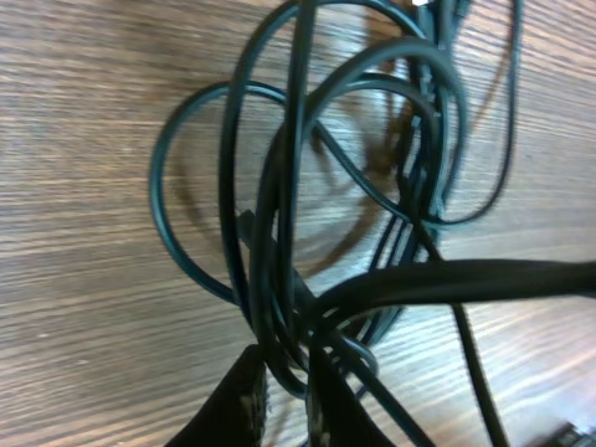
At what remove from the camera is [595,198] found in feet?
0.870

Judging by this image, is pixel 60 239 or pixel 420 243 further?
pixel 420 243

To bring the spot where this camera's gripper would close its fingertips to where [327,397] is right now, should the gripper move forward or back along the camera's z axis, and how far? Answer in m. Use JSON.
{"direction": "back", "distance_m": 0.027}

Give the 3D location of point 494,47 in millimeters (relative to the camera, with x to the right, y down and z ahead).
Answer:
(80, -71, 163)

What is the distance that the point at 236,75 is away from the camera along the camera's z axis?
107 mm

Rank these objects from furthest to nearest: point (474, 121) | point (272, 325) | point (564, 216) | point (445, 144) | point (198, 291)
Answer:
point (564, 216), point (474, 121), point (445, 144), point (198, 291), point (272, 325)

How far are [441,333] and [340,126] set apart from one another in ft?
0.474

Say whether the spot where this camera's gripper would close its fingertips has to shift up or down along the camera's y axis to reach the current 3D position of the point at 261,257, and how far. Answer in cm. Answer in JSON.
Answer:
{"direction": "up", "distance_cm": 2.6}

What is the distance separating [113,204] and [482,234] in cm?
17.7

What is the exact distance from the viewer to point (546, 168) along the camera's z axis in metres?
0.219

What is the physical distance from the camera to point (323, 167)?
140 millimetres

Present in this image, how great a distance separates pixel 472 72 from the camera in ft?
0.530

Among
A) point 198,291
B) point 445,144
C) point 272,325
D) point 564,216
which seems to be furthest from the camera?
point 564,216

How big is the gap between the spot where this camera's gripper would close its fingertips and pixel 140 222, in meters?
0.057

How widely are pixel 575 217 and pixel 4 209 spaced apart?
30.0 centimetres

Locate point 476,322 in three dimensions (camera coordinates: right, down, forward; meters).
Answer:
(0.107, 0.059, 0.242)

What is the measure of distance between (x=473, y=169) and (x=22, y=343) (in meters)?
0.183

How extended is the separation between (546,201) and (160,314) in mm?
219

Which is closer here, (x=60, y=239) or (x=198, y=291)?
(x=60, y=239)

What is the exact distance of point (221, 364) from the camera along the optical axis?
0.148 m

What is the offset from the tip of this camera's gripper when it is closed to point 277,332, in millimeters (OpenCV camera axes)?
(-3, -6, 10)

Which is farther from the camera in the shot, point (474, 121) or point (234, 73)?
point (474, 121)

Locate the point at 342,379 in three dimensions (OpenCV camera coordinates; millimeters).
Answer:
(8, 29, 76)

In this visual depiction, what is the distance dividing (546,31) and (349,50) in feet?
0.357

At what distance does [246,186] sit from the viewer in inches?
4.96

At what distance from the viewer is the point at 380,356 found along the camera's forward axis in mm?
202

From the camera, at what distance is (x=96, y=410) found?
12.8cm
